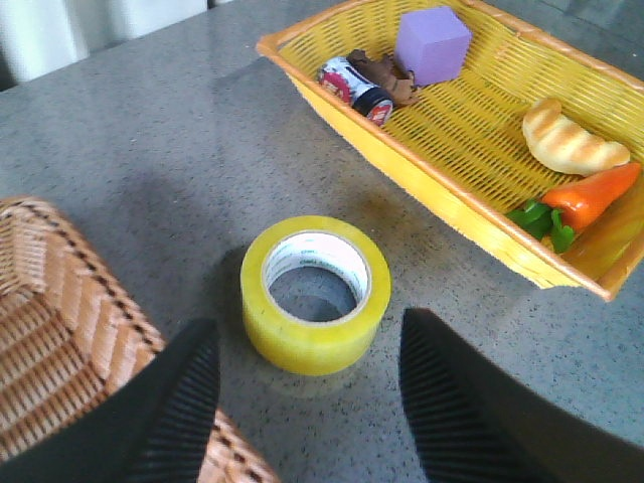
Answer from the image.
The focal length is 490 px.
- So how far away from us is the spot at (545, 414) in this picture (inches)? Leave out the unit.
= 2.9
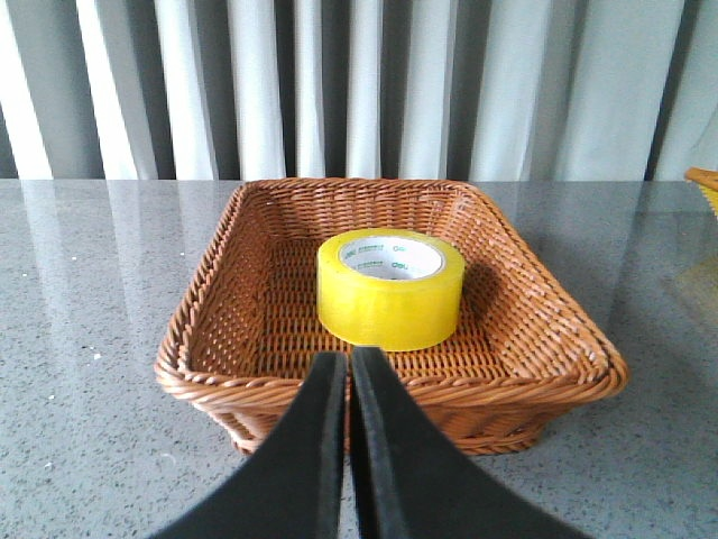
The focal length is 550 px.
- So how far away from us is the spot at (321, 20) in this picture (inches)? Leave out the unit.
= 27.6
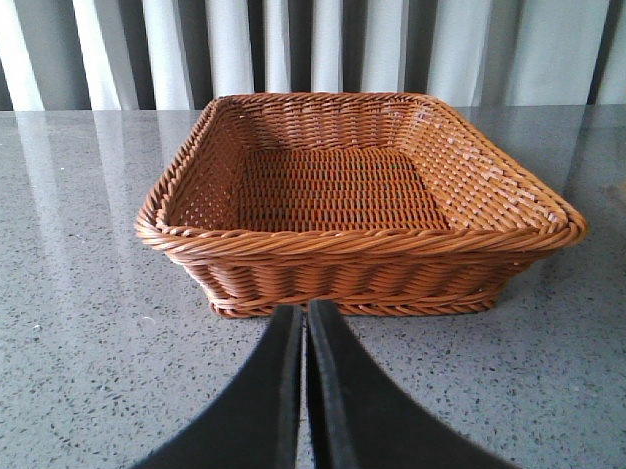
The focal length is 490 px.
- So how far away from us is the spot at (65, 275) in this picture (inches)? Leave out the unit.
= 13.3
